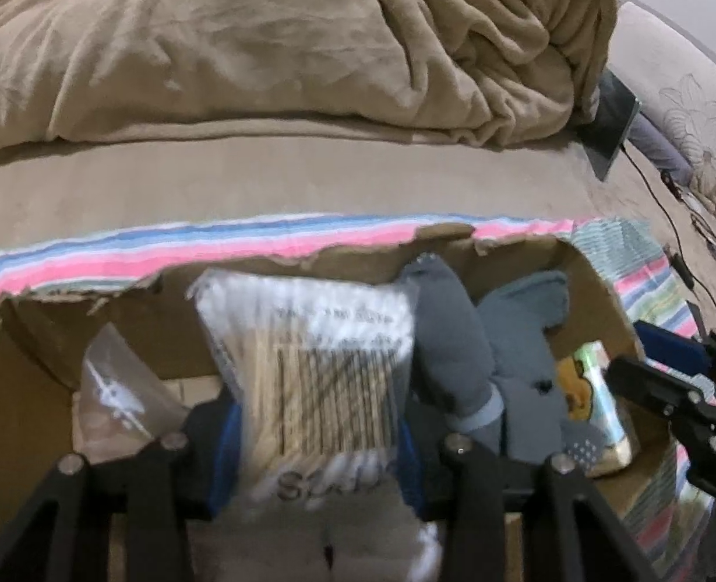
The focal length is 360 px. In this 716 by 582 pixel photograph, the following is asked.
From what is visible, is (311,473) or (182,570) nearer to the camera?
(182,570)

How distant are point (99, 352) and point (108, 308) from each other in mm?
16

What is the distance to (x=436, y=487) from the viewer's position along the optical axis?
2.70 inches

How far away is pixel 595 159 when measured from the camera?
52.4cm

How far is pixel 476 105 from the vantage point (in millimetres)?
338

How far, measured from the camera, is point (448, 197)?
12.11 inches

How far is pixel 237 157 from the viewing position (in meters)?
0.27

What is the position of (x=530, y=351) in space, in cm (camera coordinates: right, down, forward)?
(7.6, 2.6, 14.3)

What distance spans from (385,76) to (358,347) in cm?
27.9

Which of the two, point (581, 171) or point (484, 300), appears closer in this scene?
point (484, 300)

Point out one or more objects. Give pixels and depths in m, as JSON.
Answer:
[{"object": "small colourful packet", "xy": [601, 405], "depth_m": 0.130}, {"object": "open cardboard box", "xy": [24, 376], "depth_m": 0.078}]

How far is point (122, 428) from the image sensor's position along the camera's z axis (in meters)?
0.08

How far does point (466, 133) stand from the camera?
37.4cm

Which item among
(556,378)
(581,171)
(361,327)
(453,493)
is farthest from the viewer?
(581,171)

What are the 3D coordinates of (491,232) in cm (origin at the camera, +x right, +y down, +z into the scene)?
(9.5, -4.0, 23.9)

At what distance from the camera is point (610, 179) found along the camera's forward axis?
507mm

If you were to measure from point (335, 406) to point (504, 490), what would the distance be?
1.88 inches

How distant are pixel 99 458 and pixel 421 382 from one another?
10.5 centimetres
